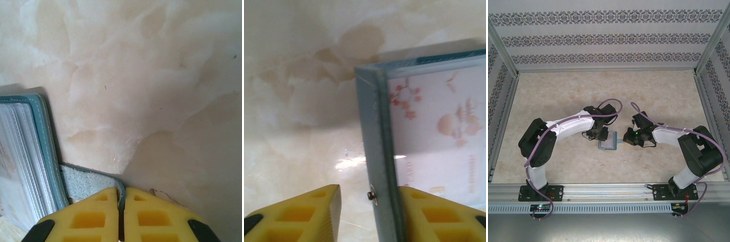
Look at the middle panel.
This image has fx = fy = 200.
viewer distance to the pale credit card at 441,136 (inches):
4.4
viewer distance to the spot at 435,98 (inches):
4.1
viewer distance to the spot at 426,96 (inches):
4.1
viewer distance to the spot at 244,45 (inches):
4.5
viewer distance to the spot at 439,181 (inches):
4.8
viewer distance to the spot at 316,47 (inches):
4.4
